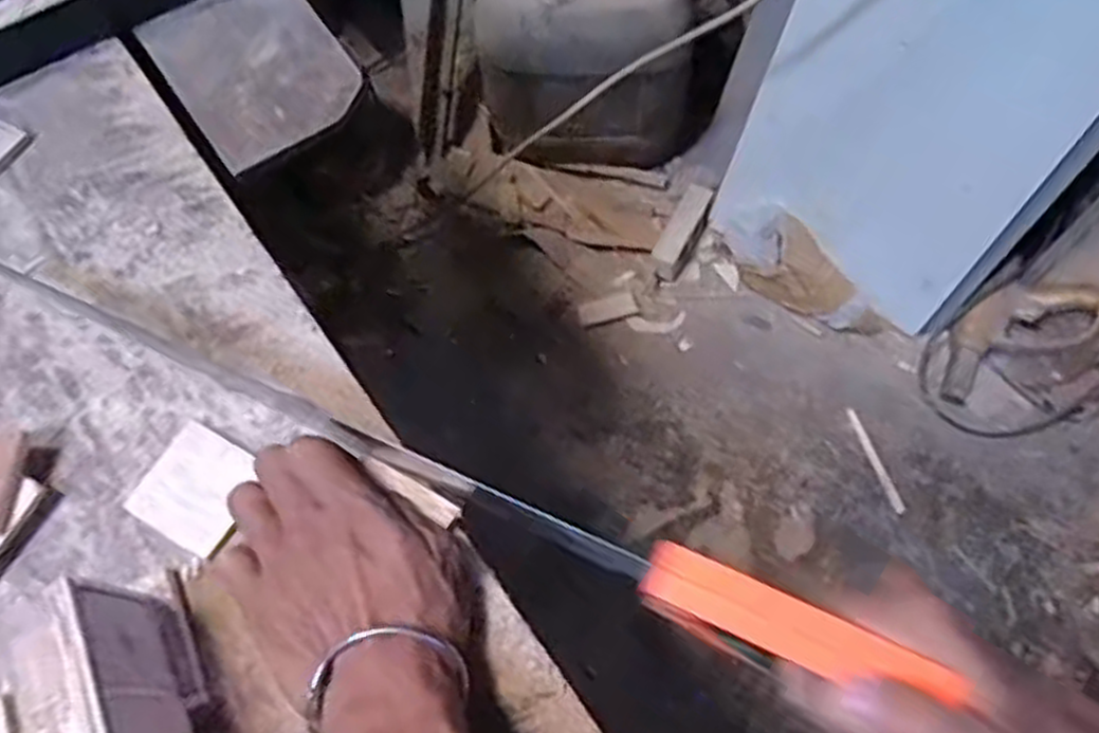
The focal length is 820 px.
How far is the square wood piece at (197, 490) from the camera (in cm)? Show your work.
Edge pixels: (230, 441), (165, 538)
Real span ≈ 5.9 cm
Span in pixels = √((230 - 165)² + (538 - 441)²) = 117 px
Distance = focal length · real span / span in pixels = 820 · 5.9 / 117 = 41.4 cm
